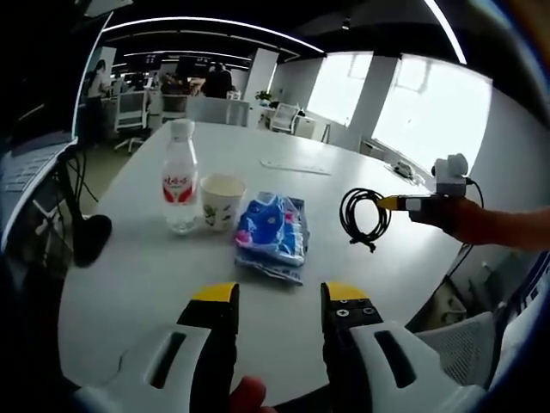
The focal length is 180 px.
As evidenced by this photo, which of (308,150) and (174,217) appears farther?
(308,150)

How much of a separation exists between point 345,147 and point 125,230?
6.120 feet

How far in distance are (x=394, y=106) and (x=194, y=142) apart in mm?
3102

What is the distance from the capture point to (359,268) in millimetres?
310

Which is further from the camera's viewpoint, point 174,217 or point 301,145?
point 301,145

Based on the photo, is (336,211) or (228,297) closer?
(228,297)

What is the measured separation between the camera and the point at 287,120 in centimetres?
331.8

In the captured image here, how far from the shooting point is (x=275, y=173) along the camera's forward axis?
56.3 cm

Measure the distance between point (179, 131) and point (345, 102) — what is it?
401.6 centimetres

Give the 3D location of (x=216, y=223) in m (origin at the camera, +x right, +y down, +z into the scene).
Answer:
(-0.101, 0.029, 0.277)

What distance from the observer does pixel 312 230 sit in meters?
0.374

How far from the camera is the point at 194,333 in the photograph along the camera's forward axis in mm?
57

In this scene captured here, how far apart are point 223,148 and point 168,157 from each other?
1.543ft

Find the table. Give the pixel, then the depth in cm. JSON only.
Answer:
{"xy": [137, 275], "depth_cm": 17.5}

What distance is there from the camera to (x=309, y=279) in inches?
10.41

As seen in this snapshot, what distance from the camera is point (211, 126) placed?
34.70 inches

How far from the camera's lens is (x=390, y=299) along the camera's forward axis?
254 mm

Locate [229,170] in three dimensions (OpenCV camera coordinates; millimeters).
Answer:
(-142, -96, 493)
